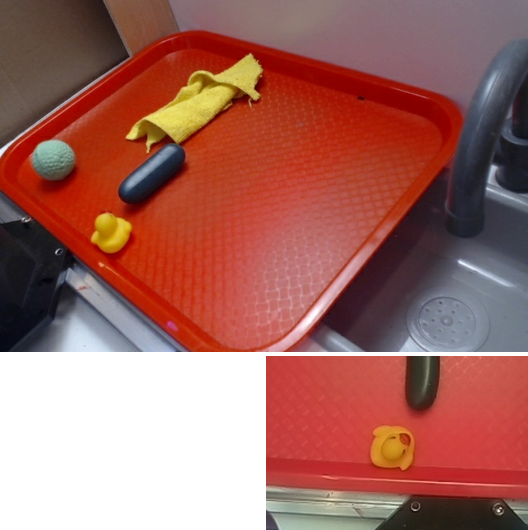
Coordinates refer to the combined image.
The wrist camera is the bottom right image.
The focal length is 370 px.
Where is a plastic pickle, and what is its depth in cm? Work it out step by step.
Location: (421, 358)
Endpoints: (407, 360), (439, 360)
Apparent size = 439 - 407 = 32 px
True size ≈ 2.4 cm
Distance from the camera = focal length * true size / apparent size = 370 * 2.4 / 32 = 27.8 cm
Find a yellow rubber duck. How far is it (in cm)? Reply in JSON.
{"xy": [392, 446], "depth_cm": 26.4}
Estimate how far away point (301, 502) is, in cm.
27.9
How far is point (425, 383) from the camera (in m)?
0.265
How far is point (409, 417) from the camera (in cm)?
28.2
